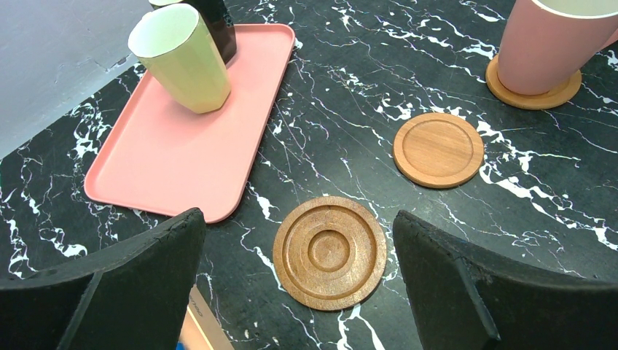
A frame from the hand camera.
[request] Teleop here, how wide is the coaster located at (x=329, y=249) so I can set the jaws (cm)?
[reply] Somewhere near 10.8 cm.
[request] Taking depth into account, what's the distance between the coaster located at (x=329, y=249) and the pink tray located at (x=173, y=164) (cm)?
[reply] approx 22.6 cm
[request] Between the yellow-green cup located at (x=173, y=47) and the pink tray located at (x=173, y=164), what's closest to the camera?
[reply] Pretty sure it's the yellow-green cup.
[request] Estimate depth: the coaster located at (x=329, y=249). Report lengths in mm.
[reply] Looks like 306 mm.
